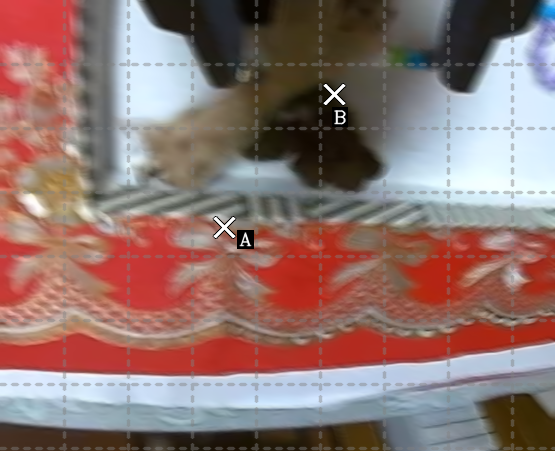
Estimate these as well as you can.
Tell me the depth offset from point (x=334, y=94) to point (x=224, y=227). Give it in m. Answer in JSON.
{"result_m": 0.055}
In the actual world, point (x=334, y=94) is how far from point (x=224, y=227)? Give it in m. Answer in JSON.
{"result_m": 0.106}
